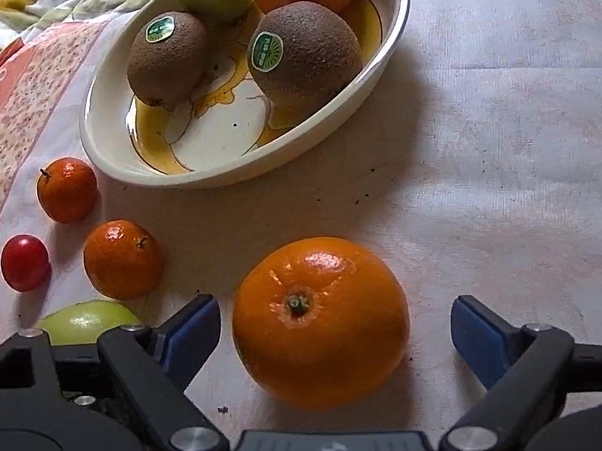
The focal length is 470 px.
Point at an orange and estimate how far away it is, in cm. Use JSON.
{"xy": [323, 311], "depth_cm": 13.6}
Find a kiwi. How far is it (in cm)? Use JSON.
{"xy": [168, 57], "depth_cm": 24.7}
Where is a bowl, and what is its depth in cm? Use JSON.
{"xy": [224, 134], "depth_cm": 24.4}
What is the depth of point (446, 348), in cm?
16.1
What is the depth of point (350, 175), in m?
0.21
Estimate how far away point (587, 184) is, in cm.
17.5
